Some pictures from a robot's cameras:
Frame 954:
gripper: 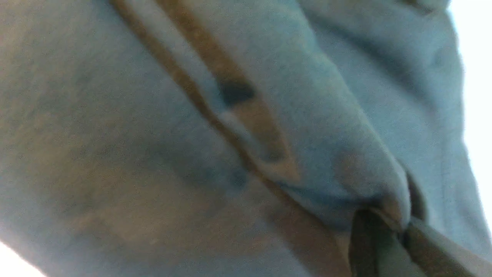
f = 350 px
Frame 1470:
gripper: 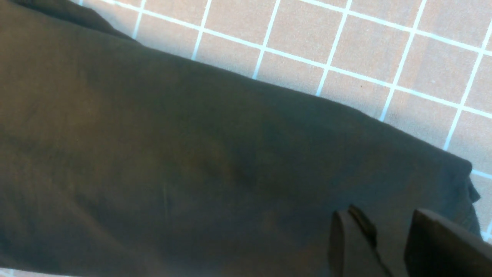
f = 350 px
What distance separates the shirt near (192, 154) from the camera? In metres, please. It's 0.228m away.
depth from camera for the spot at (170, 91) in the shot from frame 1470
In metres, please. 0.233m, roughly.
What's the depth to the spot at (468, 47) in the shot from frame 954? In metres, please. Looks like 0.178m.
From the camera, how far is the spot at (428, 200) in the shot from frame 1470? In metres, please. Roughly 0.220m from the viewpoint.
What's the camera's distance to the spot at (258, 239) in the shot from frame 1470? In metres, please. Around 0.231m.
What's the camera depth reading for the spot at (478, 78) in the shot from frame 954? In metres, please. Depth: 0.180m.
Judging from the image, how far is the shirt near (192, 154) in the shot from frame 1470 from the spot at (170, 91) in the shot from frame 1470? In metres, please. Best guess: 0.045m.
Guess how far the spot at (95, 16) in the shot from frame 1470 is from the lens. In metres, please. The depth is 0.250m.
